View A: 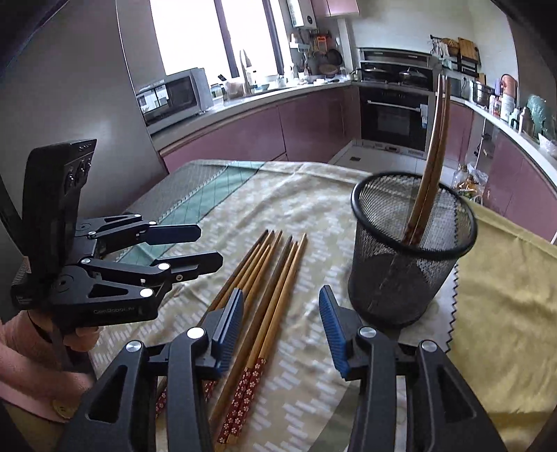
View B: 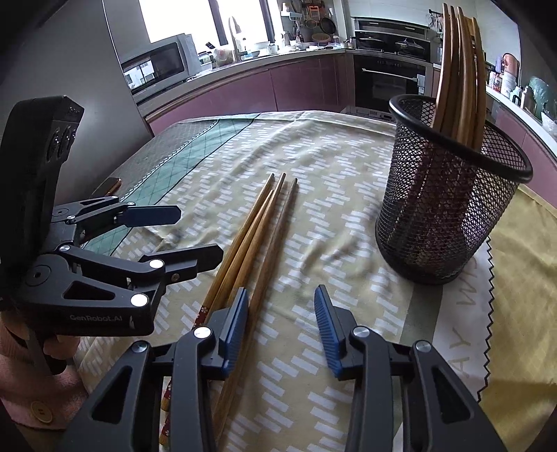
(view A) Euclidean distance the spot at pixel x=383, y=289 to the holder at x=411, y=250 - 5 cm
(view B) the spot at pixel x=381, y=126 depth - 24 cm
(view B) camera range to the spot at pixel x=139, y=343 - 6 cm
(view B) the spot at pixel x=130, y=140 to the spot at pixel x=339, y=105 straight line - 206 cm
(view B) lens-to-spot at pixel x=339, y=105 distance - 184 cm
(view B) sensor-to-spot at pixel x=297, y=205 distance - 18 cm
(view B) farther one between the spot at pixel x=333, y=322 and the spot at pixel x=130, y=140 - The spot at pixel x=130, y=140
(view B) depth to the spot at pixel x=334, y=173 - 20 cm
